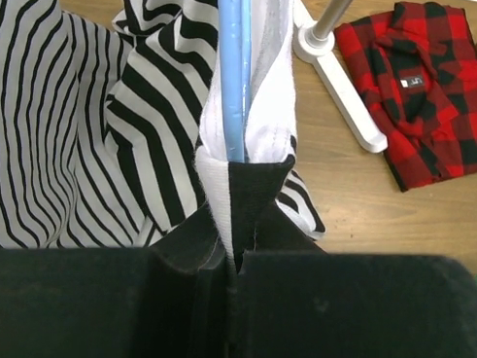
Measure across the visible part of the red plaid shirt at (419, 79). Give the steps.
Actual size ≈ 26.9 cm
Edge pixels: (394, 10), (454, 176)
Size in pixels = √((454 - 394)² + (176 - 10)²) = 177 px
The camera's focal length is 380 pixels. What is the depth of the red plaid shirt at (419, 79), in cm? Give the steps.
Distance = focal length × actual size / size in pixels = 380 × 26.9 / 177 = 57.8 cm
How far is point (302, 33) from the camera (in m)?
0.553
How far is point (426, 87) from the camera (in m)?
0.576
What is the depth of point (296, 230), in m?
0.090
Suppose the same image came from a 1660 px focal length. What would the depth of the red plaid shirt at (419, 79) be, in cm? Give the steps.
Distance = focal length × actual size / size in pixels = 1660 × 26.9 / 177 = 252.3 cm
